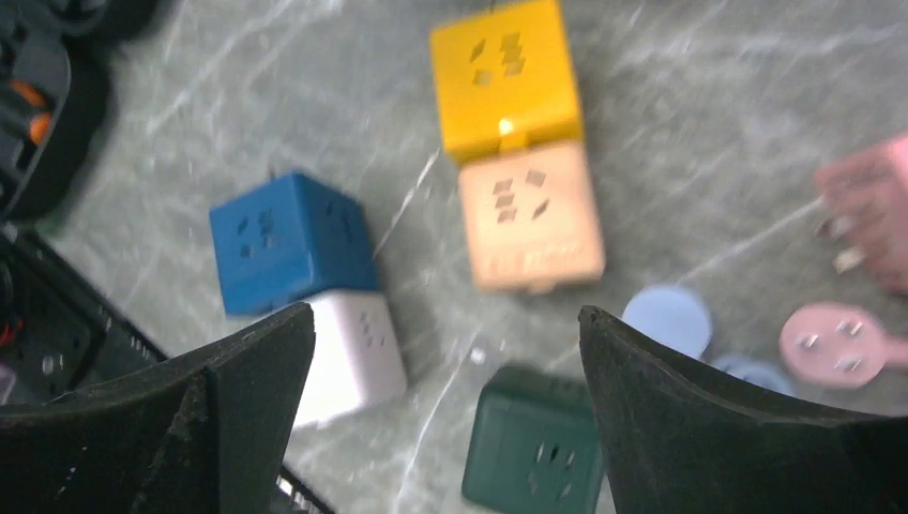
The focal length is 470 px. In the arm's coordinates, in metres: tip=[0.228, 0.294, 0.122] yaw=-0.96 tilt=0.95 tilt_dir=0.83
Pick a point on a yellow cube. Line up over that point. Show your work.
Yellow cube: pixel (505, 82)
Where the gripper would land: (512, 297)
Error right in the picture ≈ 0.011 m
Error up in the picture ≈ 0.092 m
Picture right, in the arm's axes = (cos(yaw), sin(yaw)) = (cos(-0.96), sin(-0.96)) = (0.574, -0.819)
Picture up, in the arm's axes = (-sin(yaw), cos(yaw)) = (0.819, 0.574)
Move = error right × picture right + error up × picture up = 0.011 × (0.574, -0.819) + 0.092 × (0.819, 0.574) = (0.082, 0.044) m
New position = tip + move = (0.228, 0.294) + (0.082, 0.044) = (0.310, 0.338) m
Length of the move = √(0.082² + 0.044²) = 0.093 m
Lined up already (within 0.02 m)? 0.093 ≥ 0.02, so no
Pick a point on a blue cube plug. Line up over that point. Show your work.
Blue cube plug: pixel (288, 229)
Where the gripper would land: (512, 297)
Error right in the picture ≈ -0.096 m
Error up in the picture ≈ 0.034 m
Picture right, in the arm's axes = (cos(yaw), sin(yaw)) = (cos(-0.96), sin(-0.96)) = (0.574, -0.819)
Picture up, in the arm's axes = (-sin(yaw), cos(yaw)) = (0.819, 0.574)
Move = error right × picture right + error up × picture up = -0.096 × (0.574, -0.819) + 0.034 × (0.819, 0.574) = (-0.027, 0.098) m
New position = tip + move = (0.228, 0.294) + (-0.027, 0.098) = (0.201, 0.392) m
Length of the move = √((-0.027)² + 0.098²) = 0.102 m
Lined up already (within 0.02 m)? 0.102 ≥ 0.02, so no
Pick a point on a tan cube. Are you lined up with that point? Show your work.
Tan cube: pixel (531, 218)
Where the gripper would land: (512, 297)
Error right in the picture ≈ 0.020 m
Error up in the picture ≈ 0.036 m
Picture right, in the arm's axes = (cos(yaw), sin(yaw)) = (cos(-0.96), sin(-0.96)) = (0.574, -0.819)
Picture up, in the arm's axes = (-sin(yaw), cos(yaw)) = (0.819, 0.574)
Move = error right × picture right + error up × picture up = 0.020 × (0.574, -0.819) + 0.036 × (0.819, 0.574) = (0.041, 0.004) m
New position = tip + move = (0.228, 0.294) + (0.041, 0.004) = (0.269, 0.298) m
Length of the move = √(0.041² + 0.004²) = 0.041 m
Lined up (within 0.02 m)? 0.041 ≥ 0.02, so no
